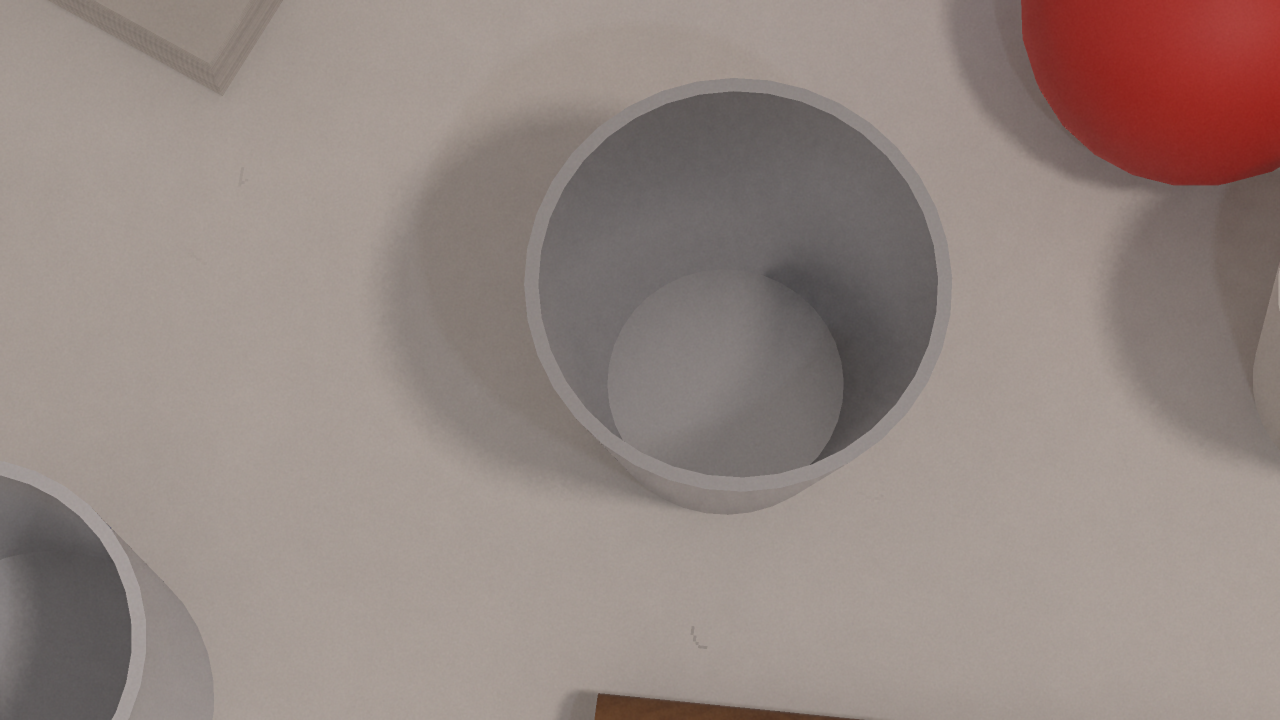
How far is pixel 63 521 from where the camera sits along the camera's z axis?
65.6cm

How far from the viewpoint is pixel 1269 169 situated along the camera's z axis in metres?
0.694

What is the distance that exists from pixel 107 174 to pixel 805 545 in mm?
196

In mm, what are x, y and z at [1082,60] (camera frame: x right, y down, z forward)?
(102, -69, 677)

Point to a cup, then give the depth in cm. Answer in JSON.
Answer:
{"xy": [737, 290], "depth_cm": 72.0}

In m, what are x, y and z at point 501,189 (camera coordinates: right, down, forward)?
(-0.034, -0.042, 0.730)

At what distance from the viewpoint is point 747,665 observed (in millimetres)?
703

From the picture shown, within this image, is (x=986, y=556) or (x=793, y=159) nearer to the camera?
(x=793, y=159)

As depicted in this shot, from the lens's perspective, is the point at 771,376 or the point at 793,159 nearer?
the point at 793,159

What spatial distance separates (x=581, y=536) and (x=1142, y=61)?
6.85 inches

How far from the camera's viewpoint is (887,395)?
2.119 ft

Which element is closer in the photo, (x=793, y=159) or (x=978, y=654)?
(x=793, y=159)

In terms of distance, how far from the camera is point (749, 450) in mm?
711

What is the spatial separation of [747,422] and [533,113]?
0.096 metres

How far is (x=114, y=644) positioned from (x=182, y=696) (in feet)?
0.170

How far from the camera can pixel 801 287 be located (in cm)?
71.6

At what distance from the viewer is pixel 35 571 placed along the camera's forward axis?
70.4cm

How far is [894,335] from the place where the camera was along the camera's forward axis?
661 mm
